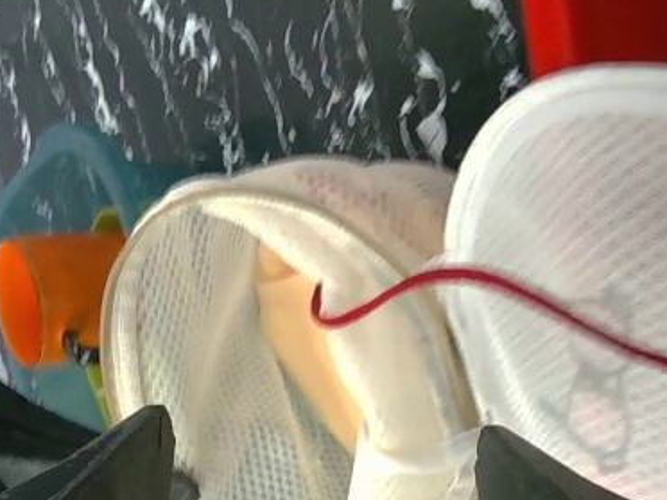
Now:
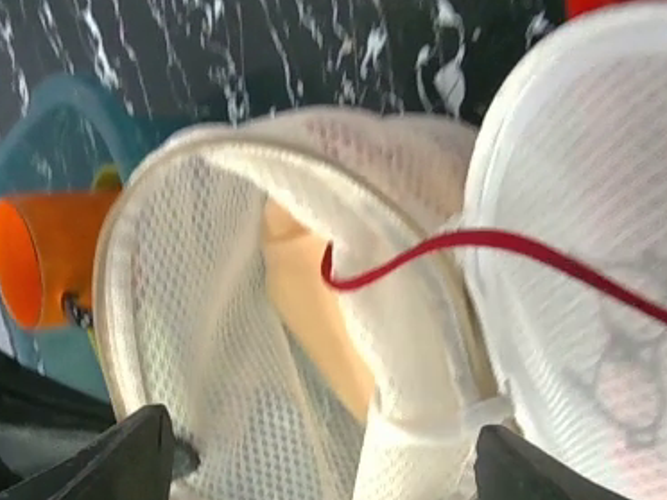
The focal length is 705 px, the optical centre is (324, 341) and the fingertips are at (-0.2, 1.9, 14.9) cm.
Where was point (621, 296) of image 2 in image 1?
[588, 330]
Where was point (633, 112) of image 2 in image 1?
[591, 163]
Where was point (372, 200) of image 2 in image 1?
[357, 243]
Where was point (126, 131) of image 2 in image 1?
[125, 176]
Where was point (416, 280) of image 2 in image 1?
[401, 316]
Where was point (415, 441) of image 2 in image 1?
[402, 469]
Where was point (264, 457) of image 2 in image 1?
[260, 489]
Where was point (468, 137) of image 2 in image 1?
[448, 182]
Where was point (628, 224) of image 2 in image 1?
[590, 265]
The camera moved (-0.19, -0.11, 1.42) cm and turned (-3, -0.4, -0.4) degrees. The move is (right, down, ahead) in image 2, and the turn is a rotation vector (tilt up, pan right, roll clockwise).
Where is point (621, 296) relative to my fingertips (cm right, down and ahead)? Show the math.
Same point in image 1: (588, 330)
Lens distortion: small
Corrected for the turn = (588, 330) rotated by (3, 0.4, 0.4) degrees = (594, 295)
Disparity in x = 594 - 621 = -27 px
Pixels from centre = 594 - 324 = 270 px
Depth = (focal length * move right - pixels from centre * move ahead) / disparity = (705 * (-0.19) - 270 * 1.42) / (-27) = (-133.95 - 383.4) / (-27) = -517.35 / (-27) = 19.2 cm
Right of the camera = (x - centre x) * depth / focal length = (621 - 324) * 19.2 / 705 = 8.1 cm
Down from the camera = (y - centre y) * depth / focal length = (296 - 341) * 19.2 / 705 = -1.2 cm
From the fingertips = (right, down, depth) - fingertips = (8.1, -1.2, 19.2) - (-0.2, 1.9, 14.9) = (8.3, -3.1, 4.3) cm
Would the fingertips close on that exact spot? no
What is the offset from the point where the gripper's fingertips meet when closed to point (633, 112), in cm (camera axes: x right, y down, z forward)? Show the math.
Same point in image 1: (591, 163)
Lens distortion: small
Corrected for the turn = (591, 163) rotated by (3, 0.4, 0.4) degrees = (602, 125)
Disparity in x = 602 - 633 = -31 px
Pixels from centre = 602 - 324 = 278 px
Depth = (focal length * move right - pixels from centre * move ahead) / disparity = (705 * (-0.19) - 278 * 1.42) / (-31) = (-133.95 - 394.76) / (-31) = -528.71 / (-31) = 17.1 cm
Right of the camera = (x - centre x) * depth / focal length = (633 - 324) * 17.1 / 705 = 7.5 cm
Down from the camera = (y - centre y) * depth / focal length = (112 - 341) * 17.1 / 705 = -5.6 cm
From the fingertips = (right, down, depth) - fingertips = (7.5, -5.6, 17.1) - (-0.2, 1.9, 14.9) = (7.7, -7.5, 2.2) cm
Would the fingertips close on that exact spot? no
